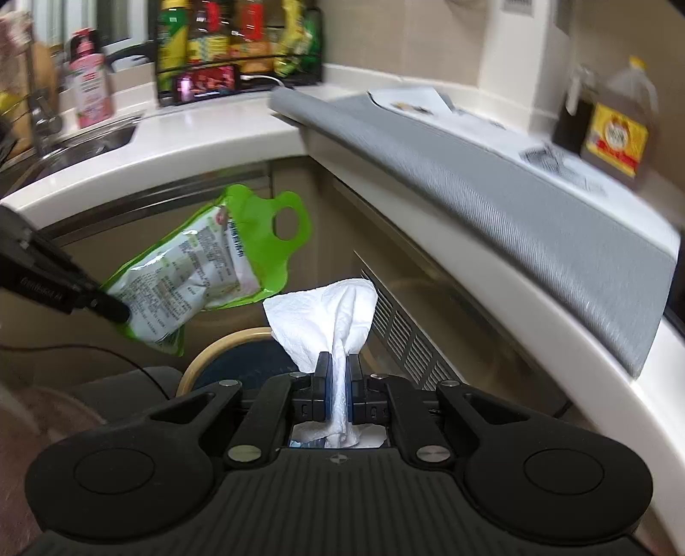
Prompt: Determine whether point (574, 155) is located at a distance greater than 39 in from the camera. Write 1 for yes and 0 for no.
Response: 0

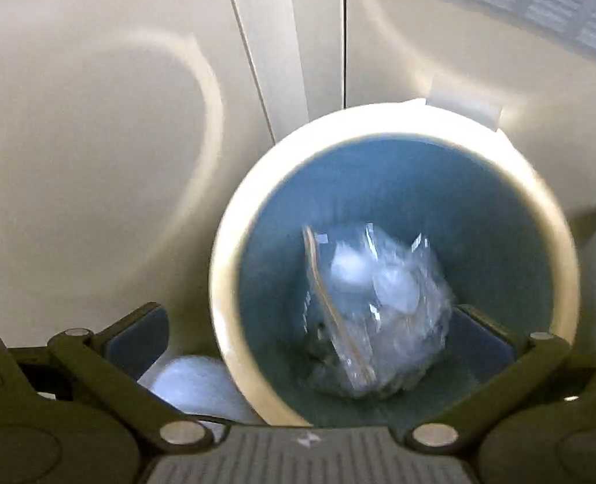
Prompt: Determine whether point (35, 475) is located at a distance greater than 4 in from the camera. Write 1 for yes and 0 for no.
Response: 0

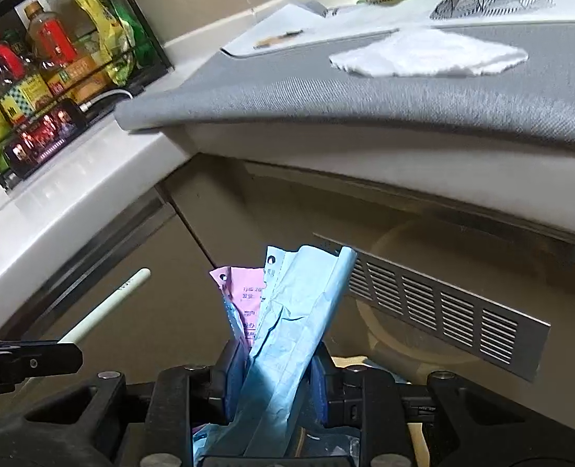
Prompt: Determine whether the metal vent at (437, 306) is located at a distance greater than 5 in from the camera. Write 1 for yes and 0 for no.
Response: 1

